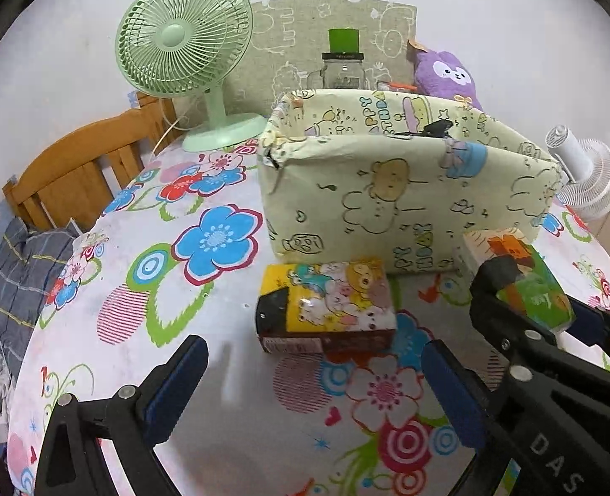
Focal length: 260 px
For pixel (141, 300) versus pixel (226, 99), closer to the camera is pixel (141, 300).
Between pixel (161, 234) and pixel (149, 98), the one more in the foreground is pixel (161, 234).
Along the camera's viewing axis, pixel (125, 379) is 4.8 in out.
From the viewpoint of this photo, pixel (513, 240) is 4.4 in away.
